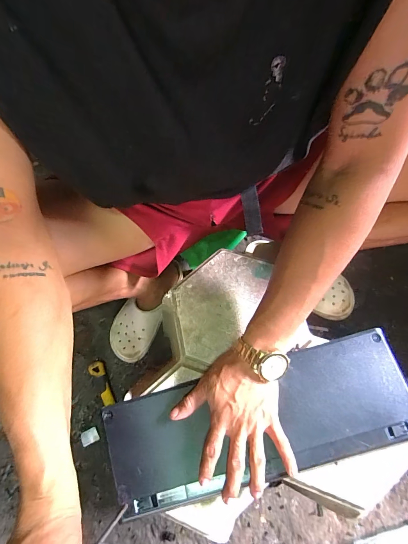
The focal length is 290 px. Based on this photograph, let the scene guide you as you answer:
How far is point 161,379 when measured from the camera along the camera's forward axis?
1.383 ft

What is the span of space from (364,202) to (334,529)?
622 millimetres

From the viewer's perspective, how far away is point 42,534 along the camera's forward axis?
0.19 meters

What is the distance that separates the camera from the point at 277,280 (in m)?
0.36

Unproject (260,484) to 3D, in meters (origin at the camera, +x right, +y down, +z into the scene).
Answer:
(0.069, 0.262, 0.343)

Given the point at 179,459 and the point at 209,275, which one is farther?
the point at 209,275

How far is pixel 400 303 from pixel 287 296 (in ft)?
1.63

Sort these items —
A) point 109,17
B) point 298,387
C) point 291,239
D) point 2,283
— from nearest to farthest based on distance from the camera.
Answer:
point 109,17, point 2,283, point 291,239, point 298,387

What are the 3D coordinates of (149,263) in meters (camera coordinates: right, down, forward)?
(-0.111, -0.016, 0.567)

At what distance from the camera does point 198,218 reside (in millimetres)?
494

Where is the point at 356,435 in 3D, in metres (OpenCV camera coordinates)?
(0.194, 0.211, 0.369)

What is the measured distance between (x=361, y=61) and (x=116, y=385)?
2.263 ft

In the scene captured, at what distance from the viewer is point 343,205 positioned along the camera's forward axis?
0.30 m

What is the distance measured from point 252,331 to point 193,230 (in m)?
0.24

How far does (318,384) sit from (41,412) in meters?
0.34

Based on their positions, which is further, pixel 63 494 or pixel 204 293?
pixel 204 293

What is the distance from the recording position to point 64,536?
19.1cm

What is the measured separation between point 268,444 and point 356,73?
399mm

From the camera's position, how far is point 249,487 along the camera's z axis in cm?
35.9

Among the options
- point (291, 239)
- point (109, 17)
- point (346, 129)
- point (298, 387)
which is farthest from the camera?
point (298, 387)

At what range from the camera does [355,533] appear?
1.756ft

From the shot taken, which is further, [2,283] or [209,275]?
[209,275]

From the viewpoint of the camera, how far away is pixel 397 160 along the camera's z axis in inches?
11.26
